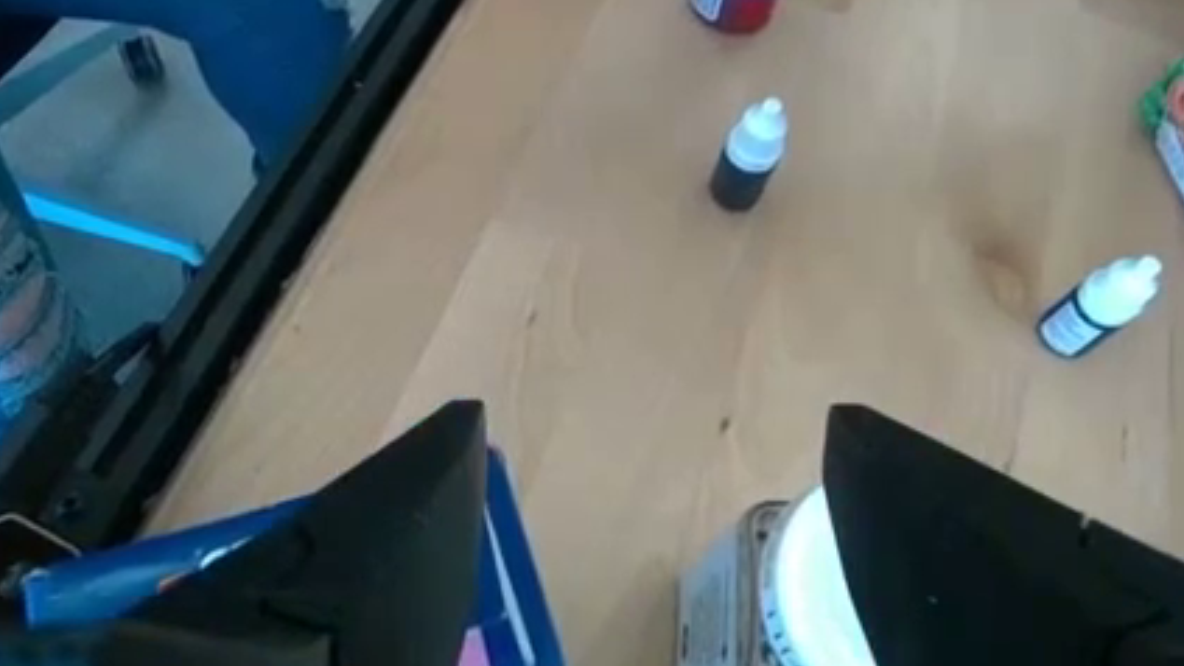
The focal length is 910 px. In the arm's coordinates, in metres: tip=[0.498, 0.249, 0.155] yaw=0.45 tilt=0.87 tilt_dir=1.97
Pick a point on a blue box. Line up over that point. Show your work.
Blue box: at (505, 600)
Going straight down, the gripper lands at: (577, 645)
Offset right in the picture ≈ -0.019 m
Offset up in the picture ≈ -0.012 m (measured in the arm's xy plane; from this camera angle, the point appears above the landing spot)
Picture right, in the arm's axes = (cos(yaw), sin(yaw)) = (cos(0.45), sin(0.45)) = (0.900, 0.435)
Picture up, in the arm's axes = (-sin(yaw), cos(yaw)) = (-0.435, 0.900)
Move = offset right × picture right + offset up × picture up = -0.019 × (0.900, 0.435) + (-0.012) × (-0.435, 0.900) = (-0.012, -0.019) m
Target = tip + move = (0.498, 0.249) + (-0.012, -0.019) = (0.486, 0.230) m
Distance to move = √((-0.012)² + (-0.019)²) = 0.022 m
Lined up already (within 0.02 m)? 0.022 ≥ 0.02, so no
